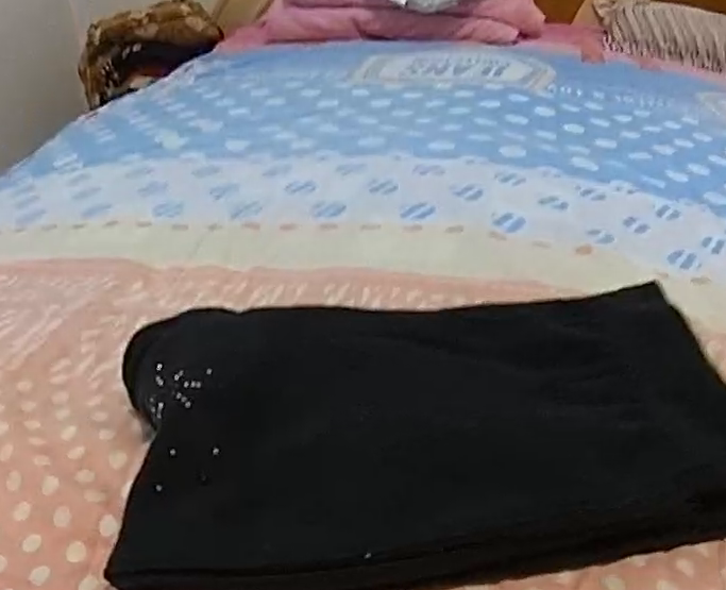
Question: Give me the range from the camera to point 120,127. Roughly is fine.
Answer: 81 centimetres from the camera.

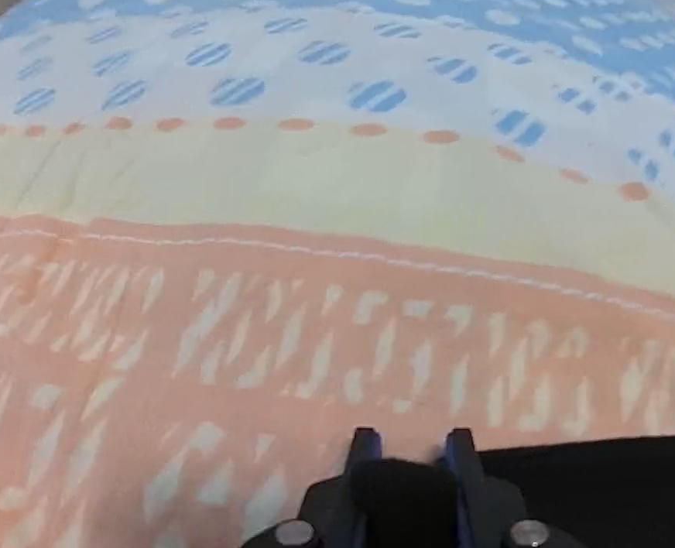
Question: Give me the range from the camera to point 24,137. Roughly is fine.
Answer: 23 centimetres from the camera.

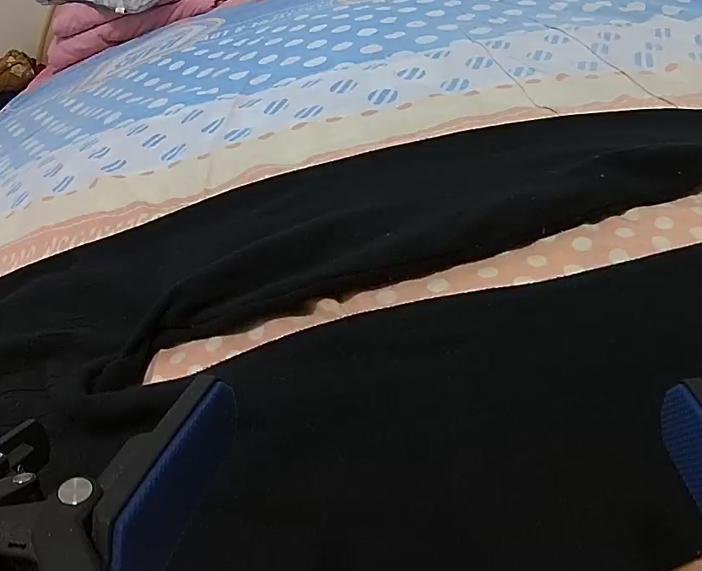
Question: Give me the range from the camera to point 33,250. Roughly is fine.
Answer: 38 centimetres from the camera.

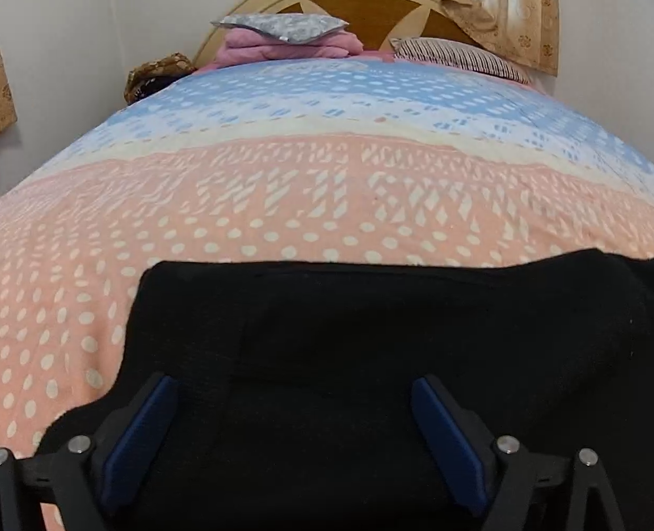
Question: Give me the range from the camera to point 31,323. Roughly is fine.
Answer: 14 centimetres from the camera.

